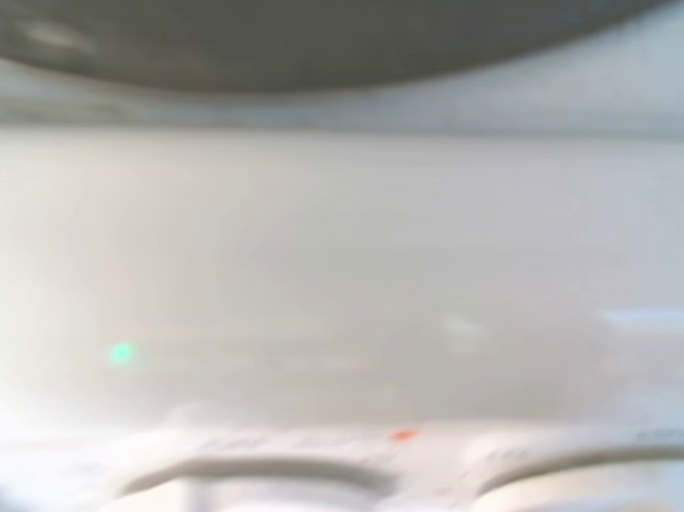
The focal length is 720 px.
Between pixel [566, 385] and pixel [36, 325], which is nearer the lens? Pixel [36, 325].
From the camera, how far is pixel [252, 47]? Looks like 81 mm.
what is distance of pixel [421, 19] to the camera It's 83 mm away.
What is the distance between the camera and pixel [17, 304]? Roughly 77 mm.
